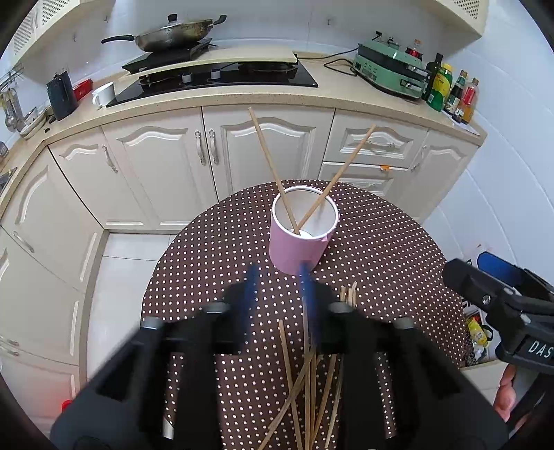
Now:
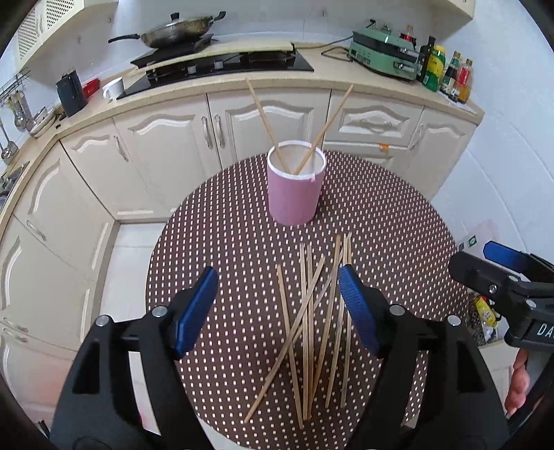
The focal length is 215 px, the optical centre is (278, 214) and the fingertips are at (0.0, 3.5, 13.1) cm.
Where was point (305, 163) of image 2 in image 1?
[313, 212]
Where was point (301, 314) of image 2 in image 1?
[304, 371]
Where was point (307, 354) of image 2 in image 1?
[309, 406]
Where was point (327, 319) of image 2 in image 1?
[329, 372]
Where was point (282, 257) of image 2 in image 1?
[283, 308]
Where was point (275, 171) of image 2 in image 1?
[281, 228]
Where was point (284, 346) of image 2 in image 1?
[287, 401]
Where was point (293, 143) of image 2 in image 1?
[299, 188]
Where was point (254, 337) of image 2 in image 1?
[255, 383]
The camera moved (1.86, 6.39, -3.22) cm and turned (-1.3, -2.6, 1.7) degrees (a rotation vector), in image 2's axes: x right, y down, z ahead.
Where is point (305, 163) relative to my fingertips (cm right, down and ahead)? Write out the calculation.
Same point in image 1: (313, 212)
Lens distortion: small
With the camera's turn undone = (313, 212) rotated by (1.3, 2.6, -1.7) degrees = (323, 206)
Shift in y = 206 - 163 = 43 px
Pixels from centre = 206 - 214 = -8 px
Depth = (focal length · move down - pixels from centre · move ahead) / shift = (215 · 6.39 - (-8) · (-3.22)) / 43 = (1373.85 - 25.76) / 43 = 1348.09 / 43 = 31.4 cm
Right of the camera ≈ 4.1 cm
Down from the camera ≈ -7.6 cm
Offset = (right, down, depth) - fingertips = (4.1, -7.6, 31.4) - (0.0, 3.5, 13.1) = (4.1, -11.1, 18.3) cm
Between the fingers? no
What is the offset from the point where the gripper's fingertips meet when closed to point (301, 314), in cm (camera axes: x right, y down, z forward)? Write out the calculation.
Same point in image 1: (304, 371)
Lens distortion: too large to triangulate
Depth ≈ 24.8 cm
Right of the camera ≈ 3.0 cm
Down from the camera ≈ 12.7 cm
Offset = (right, down, depth) - fingertips = (3.0, 12.7, 24.8) - (0.0, 3.5, 13.1) = (3.0, 9.2, 11.7) cm
Between the fingers? no
